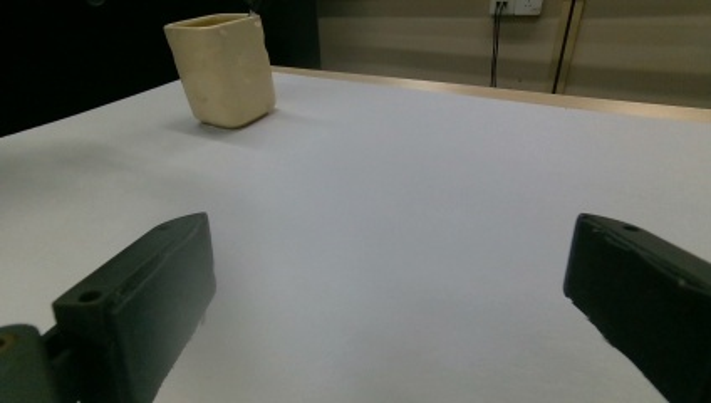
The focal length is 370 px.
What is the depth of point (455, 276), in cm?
20.4
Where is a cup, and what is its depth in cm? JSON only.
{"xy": [215, 42], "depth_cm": 35.7}
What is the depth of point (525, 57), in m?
1.346
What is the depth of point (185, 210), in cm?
28.4
